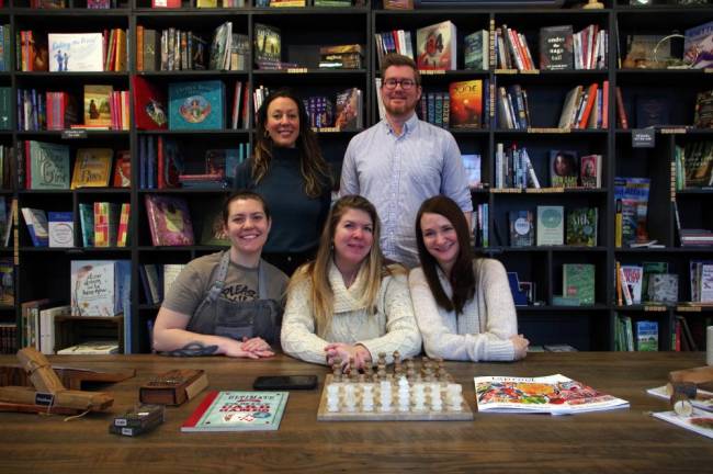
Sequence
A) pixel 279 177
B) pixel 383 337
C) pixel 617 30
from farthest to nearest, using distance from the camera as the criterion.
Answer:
pixel 617 30, pixel 279 177, pixel 383 337

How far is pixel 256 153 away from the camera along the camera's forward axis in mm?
2484

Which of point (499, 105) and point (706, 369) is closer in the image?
point (706, 369)

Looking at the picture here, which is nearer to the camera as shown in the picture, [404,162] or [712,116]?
[404,162]

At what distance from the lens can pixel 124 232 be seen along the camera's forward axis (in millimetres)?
3322

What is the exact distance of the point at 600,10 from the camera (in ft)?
10.3

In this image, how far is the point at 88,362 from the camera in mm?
1610

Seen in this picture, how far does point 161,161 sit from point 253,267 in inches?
64.4

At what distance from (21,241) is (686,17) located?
163 inches

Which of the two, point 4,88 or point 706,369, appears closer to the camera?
point 706,369

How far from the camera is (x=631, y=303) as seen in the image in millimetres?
3215

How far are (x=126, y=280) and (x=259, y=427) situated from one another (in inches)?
98.8

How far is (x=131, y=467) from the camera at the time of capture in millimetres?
919

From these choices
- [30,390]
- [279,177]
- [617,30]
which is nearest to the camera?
[30,390]

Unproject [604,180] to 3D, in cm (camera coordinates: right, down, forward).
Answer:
(145, -33, 323)

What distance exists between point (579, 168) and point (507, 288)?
1930 mm

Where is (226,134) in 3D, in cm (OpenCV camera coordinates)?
(-77, -61, 330)

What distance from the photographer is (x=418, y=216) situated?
6.23 ft

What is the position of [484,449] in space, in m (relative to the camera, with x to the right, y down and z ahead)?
(0.22, 0.37, 0.98)

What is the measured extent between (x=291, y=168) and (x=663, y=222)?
225 cm

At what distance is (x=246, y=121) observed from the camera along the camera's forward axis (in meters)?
3.31

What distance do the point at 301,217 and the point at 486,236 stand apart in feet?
4.24

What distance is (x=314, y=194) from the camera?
2406 mm
